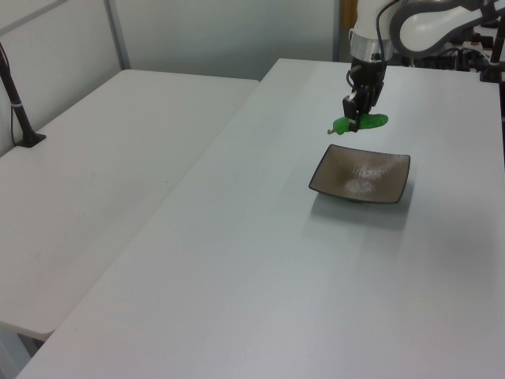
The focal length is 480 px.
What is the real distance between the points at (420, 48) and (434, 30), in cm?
3.8
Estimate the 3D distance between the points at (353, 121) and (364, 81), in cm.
11.0
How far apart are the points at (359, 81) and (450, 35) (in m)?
0.229
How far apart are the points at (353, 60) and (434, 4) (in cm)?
22.6
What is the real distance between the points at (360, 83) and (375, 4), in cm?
17.1
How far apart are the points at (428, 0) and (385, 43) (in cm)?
13.0
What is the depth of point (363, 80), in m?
1.030
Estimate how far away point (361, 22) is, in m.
0.965
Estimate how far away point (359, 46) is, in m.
0.990
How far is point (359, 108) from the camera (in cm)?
108.6
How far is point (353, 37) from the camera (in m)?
1.004
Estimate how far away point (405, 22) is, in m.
0.849
